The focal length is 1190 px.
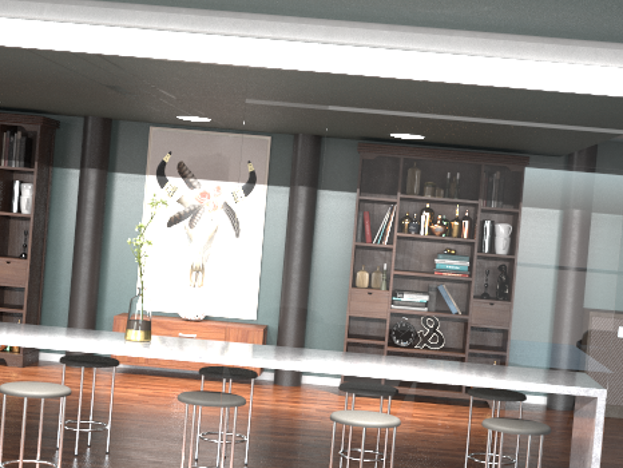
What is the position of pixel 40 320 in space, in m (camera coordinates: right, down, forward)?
(-2.22, 0.71, 9.85)

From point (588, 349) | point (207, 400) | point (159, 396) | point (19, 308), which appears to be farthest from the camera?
point (19, 308)

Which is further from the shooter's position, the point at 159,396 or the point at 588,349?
the point at 159,396

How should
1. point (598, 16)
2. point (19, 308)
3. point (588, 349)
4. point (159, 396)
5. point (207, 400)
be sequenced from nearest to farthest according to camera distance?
1. point (598, 16)
2. point (588, 349)
3. point (207, 400)
4. point (159, 396)
5. point (19, 308)

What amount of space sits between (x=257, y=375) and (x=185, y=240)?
5.95 meters

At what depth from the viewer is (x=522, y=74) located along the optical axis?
3844 mm

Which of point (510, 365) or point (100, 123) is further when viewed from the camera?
point (100, 123)

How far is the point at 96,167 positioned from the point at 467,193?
6.20 m

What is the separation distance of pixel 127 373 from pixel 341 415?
5871 mm

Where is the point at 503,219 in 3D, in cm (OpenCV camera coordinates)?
(63, -5, 387)

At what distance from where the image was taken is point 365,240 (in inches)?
154

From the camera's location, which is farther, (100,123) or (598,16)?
(100,123)

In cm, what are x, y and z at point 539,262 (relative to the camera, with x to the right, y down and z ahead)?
(75, 9, 387)

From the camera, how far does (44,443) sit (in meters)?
6.70

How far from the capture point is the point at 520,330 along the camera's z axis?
3873mm

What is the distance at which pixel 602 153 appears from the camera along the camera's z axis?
3.85m

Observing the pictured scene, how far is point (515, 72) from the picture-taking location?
3.85 m

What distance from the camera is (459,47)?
3783 millimetres

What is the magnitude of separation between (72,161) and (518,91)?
6.59 m

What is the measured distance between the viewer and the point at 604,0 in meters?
3.07

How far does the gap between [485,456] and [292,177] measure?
3.68 ft

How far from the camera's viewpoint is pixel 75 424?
7.30 meters

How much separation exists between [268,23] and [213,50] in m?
0.21
